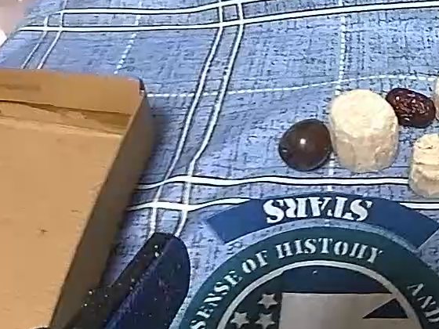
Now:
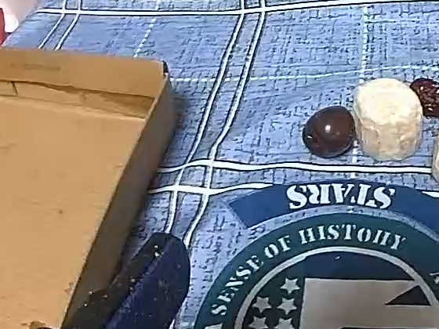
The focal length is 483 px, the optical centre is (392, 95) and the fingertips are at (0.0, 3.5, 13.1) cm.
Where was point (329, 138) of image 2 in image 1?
[304, 151]
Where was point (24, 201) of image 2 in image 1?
[7, 221]
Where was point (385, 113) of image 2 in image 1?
[359, 126]
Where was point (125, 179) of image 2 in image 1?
[103, 197]
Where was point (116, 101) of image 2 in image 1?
[95, 118]
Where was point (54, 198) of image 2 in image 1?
[36, 217]
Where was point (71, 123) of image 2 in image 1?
[52, 141]
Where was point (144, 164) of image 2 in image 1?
[123, 182]
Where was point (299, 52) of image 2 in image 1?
[276, 64]
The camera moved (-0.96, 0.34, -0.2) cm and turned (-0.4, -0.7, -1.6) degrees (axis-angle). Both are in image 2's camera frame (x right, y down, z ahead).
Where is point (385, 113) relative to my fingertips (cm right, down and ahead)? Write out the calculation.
Same point in image 1: (359, 126)
Lens distortion: small
With the camera's turn undone = (359, 126) rotated by (0.4, 0.7, 1.6) degrees = (364, 122)
Shift in x = 364 − 385 = -21 px
Pixels from centre = 364 − 392 = -28 px
Depth = (focal length × move right − pixels from centre × move ahead) / shift = (483 × (-0.96) − (-28) × (-0.2)) / (-21) = (-463.68 − 5.6) / (-21) = -469.28 / (-21) = 22.3 cm
Right of the camera = (x − centre x) × depth / focal length = (385 − 392) × 22.3 / 483 = -0.3 cm
Down from the camera = (y − centre y) × depth / focal length = (113 − 95) × 22.3 / 483 = 0.8 cm
Offset = (right, down, depth) − fingertips = (-0.3, 0.8, 22.3) − (0.0, 3.5, 13.1) = (-0.3, -2.7, 9.2) cm
Between the fingers? no
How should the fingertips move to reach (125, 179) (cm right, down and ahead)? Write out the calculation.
Same point in image 1: (103, 197)
Lens distortion: too large to triangulate
Estimated depth ≈ 18.4 cm
Right of the camera ≈ -11.6 cm
Down from the camera ≈ 3.7 cm
Offset = (right, down, depth) − fingertips = (-11.6, 3.7, 18.4) − (0.0, 3.5, 13.1) = (-11.6, 0.2, 5.3) cm
Between the fingers? no
